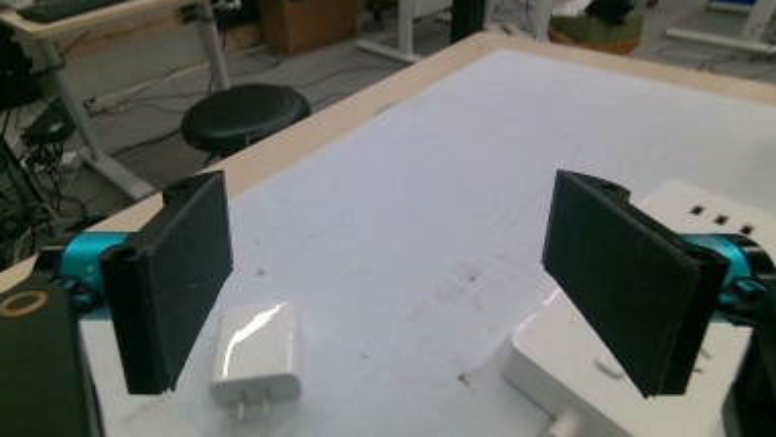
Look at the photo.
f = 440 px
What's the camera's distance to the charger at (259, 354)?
The charger at (259, 354) sits about 0.239m away.
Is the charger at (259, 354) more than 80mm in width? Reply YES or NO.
NO.
